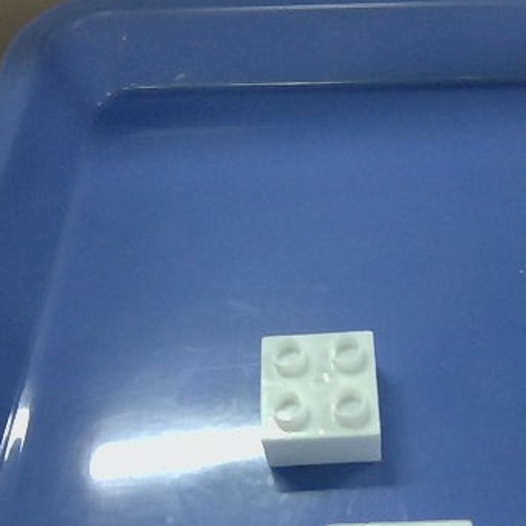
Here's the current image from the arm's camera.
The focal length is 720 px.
[INFO] object width the small white studded plastic brick @ <321, 418>: 3.2 cm
[INFO] range to the small white studded plastic brick @ <321, 418>: 19.5 cm
